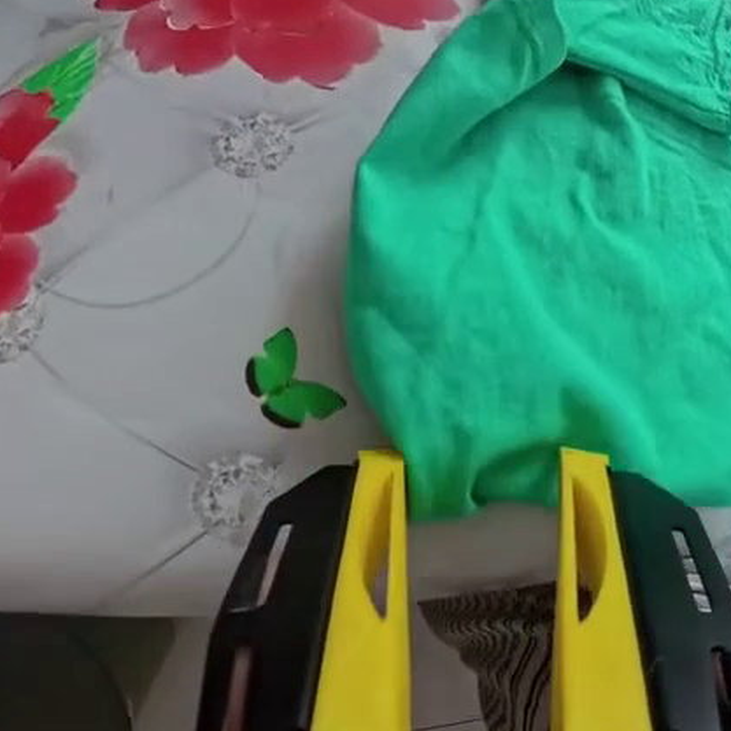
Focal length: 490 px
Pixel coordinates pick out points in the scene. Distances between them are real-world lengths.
spatial distance the spot at pixel (74, 407) to the spot at pixel (216, 407)	5.2 centimetres.
the spot at pixel (241, 404) depth from viewpoint	16.7 centimetres.
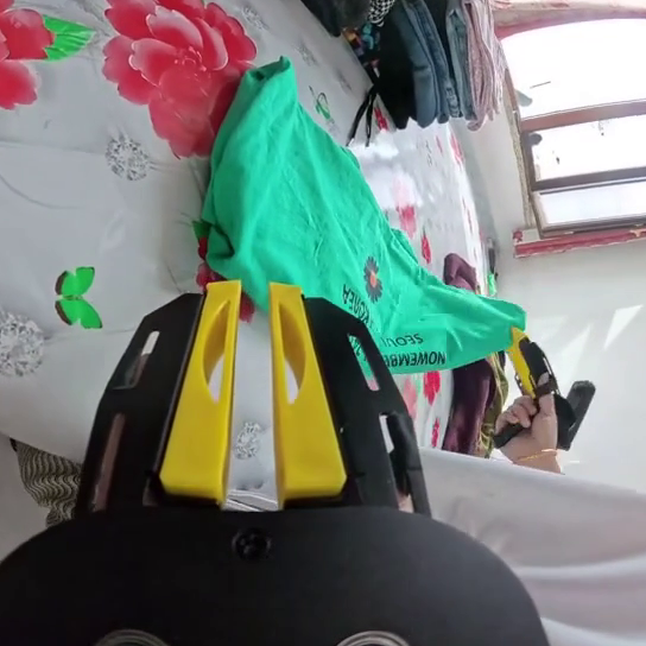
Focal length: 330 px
spatial distance the spot at pixel (462, 432) to the spot at pixel (558, 254)	202.1 centimetres.
the spot at pixel (558, 254) depth from viewpoint	215.3 centimetres.
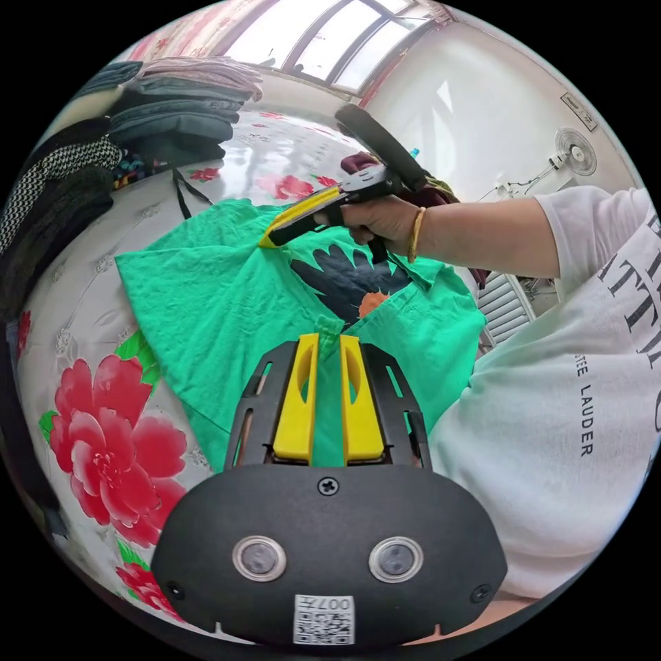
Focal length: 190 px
spatial distance the spot at pixel (236, 188) to the spot at pixel (302, 213)	21.3 centimetres.
the spot at pixel (305, 435) depth from viewpoint	6.5 centimetres.
